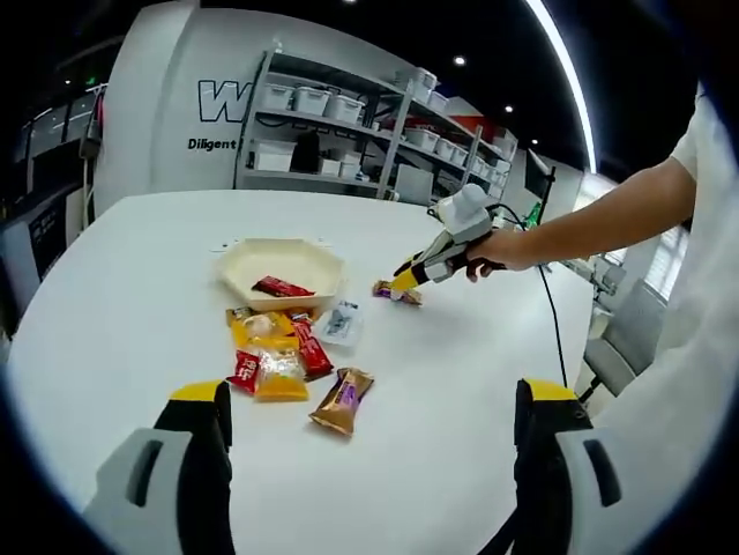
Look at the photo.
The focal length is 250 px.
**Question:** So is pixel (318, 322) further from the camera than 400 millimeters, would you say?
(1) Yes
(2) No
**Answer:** 2

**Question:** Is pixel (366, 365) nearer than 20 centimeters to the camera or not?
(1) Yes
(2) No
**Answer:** 2

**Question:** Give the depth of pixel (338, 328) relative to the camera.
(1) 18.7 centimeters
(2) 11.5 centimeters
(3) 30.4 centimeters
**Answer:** 3

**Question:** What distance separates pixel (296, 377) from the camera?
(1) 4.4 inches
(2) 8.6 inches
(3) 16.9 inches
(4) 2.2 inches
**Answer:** 2

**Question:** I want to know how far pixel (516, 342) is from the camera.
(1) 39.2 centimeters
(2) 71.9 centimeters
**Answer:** 1

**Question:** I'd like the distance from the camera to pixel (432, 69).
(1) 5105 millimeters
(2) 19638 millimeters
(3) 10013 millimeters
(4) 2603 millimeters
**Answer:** 4

